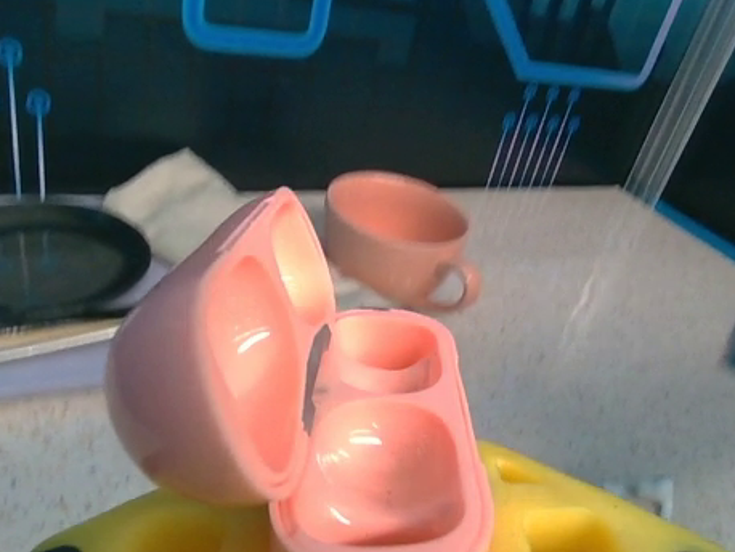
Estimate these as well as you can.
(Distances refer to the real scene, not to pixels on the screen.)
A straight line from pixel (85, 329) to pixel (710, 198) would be 0.791 meters long.
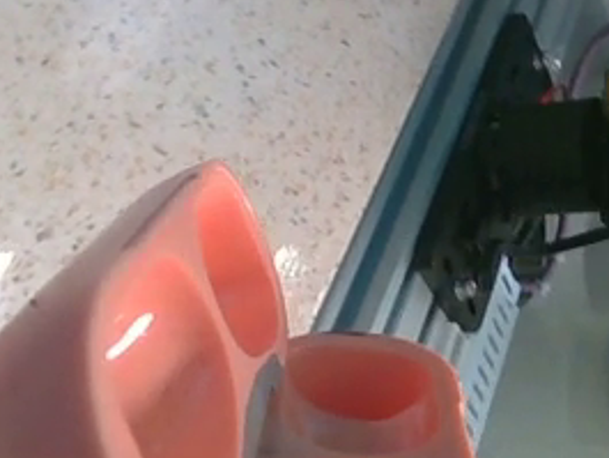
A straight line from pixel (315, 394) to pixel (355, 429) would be 0.010 meters long.
